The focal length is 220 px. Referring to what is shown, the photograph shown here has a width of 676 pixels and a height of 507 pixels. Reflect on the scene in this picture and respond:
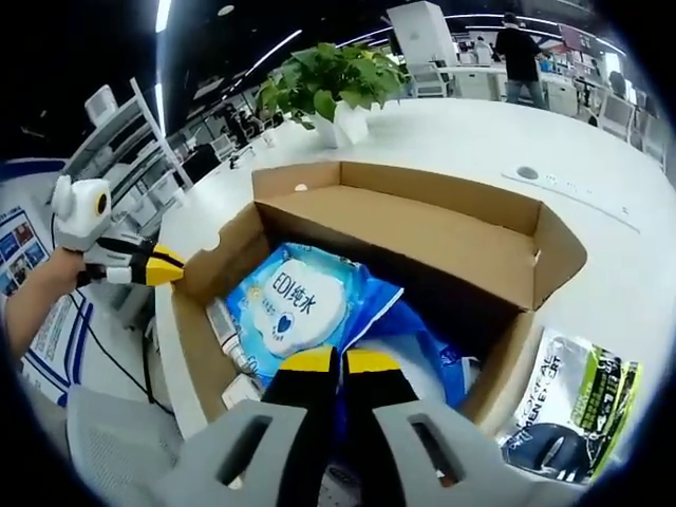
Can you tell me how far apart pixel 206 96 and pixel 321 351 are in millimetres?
6926

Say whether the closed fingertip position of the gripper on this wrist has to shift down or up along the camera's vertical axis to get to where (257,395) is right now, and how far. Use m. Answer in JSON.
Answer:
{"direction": "down", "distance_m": 0.039}

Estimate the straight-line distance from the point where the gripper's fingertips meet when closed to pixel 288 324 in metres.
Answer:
0.050

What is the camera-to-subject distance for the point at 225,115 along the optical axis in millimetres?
4779

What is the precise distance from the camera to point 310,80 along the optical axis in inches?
15.38

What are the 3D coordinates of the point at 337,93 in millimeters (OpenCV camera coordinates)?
(-3, -354, 414)

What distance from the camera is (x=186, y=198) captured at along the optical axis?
1.070 m

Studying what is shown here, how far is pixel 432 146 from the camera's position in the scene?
0.401 metres

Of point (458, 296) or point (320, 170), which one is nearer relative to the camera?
point (458, 296)

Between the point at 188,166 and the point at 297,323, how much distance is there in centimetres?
272.7

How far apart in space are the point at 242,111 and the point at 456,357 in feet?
22.315

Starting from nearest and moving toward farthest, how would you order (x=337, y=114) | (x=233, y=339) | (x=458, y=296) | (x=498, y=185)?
(x=458, y=296) → (x=233, y=339) → (x=498, y=185) → (x=337, y=114)

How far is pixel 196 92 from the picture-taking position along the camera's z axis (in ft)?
12.442

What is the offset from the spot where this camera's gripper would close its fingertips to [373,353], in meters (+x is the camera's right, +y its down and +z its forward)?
(0.005, -0.005, -0.029)

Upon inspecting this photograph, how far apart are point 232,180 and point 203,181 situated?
0.618 m

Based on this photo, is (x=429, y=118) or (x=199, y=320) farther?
(x=429, y=118)

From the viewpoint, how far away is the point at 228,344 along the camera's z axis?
19.3 cm

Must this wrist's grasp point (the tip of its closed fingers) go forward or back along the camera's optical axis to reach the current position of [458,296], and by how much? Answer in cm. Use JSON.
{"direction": "back", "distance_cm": 2.1}

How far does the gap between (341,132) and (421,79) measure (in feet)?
9.307

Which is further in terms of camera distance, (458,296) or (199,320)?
(199,320)

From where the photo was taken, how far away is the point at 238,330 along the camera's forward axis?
0.595ft

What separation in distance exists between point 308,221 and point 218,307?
0.539ft

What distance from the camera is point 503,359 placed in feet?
0.218

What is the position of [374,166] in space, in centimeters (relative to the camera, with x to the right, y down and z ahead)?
(5.0, -11.8, 29.7)

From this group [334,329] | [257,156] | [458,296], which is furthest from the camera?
[257,156]

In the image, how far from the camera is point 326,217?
0.617 feet

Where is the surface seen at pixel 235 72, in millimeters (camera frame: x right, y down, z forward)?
(-2763, -4729, 4020)
